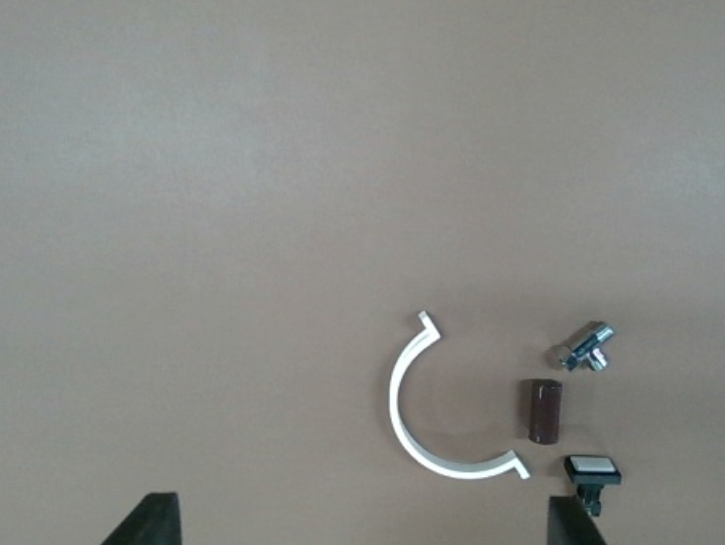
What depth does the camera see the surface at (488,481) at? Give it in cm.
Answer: 64.3 cm
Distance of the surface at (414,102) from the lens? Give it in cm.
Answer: 60.7 cm
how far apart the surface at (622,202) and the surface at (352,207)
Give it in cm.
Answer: 27.0 cm
